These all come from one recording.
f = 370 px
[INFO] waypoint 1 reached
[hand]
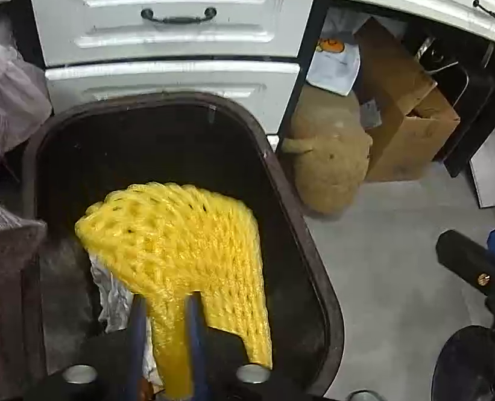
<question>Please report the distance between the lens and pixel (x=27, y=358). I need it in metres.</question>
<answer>0.180</answer>
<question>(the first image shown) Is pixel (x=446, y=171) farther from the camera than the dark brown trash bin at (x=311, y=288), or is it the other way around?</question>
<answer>pixel (x=446, y=171)</answer>
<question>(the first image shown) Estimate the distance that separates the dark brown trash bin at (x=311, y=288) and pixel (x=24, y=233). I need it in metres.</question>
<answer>0.194</answer>
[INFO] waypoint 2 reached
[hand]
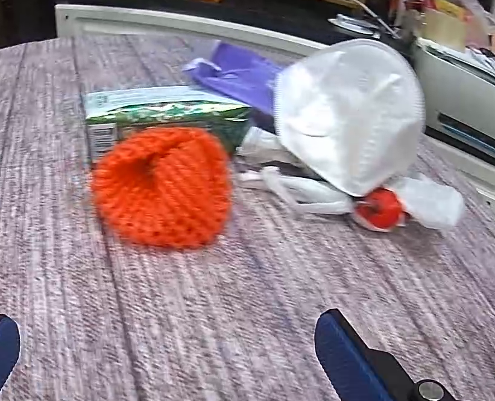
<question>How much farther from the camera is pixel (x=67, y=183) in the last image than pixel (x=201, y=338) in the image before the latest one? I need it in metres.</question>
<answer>0.150</answer>
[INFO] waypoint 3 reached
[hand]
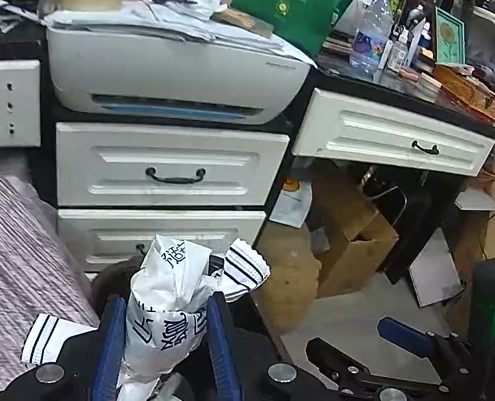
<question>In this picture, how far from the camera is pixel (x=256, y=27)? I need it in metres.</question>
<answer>0.595</answer>
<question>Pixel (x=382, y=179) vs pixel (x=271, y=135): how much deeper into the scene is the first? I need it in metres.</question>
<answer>0.557</answer>
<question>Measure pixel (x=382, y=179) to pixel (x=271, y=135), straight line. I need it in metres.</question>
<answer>0.706</answer>
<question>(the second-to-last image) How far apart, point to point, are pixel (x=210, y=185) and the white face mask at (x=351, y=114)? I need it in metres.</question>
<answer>0.106</answer>
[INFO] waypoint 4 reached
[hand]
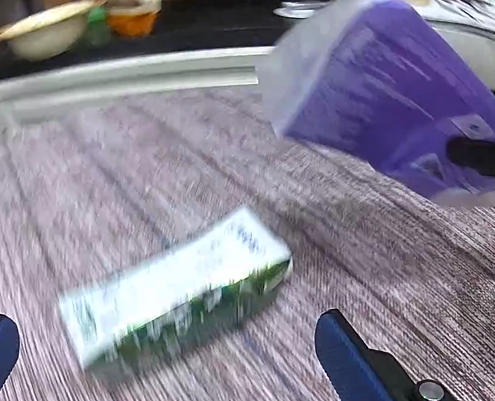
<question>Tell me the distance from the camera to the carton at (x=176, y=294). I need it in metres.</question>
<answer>0.172</answer>
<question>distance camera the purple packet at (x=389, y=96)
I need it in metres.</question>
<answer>0.158</answer>
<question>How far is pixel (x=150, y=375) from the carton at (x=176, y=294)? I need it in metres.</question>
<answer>0.058</answer>
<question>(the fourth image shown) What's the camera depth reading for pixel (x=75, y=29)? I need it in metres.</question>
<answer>0.553</answer>
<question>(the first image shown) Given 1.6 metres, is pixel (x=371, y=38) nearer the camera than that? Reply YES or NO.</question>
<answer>YES.</answer>
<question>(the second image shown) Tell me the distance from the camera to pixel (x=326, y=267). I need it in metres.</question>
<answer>0.226</answer>
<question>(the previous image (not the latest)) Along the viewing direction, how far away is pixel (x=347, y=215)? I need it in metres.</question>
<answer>1.084</answer>
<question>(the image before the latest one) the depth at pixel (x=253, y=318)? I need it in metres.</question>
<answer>0.437</answer>
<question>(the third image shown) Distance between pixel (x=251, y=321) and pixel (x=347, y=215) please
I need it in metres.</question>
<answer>0.716</answer>
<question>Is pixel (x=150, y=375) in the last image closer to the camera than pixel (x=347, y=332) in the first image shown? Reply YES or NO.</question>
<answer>YES.</answer>
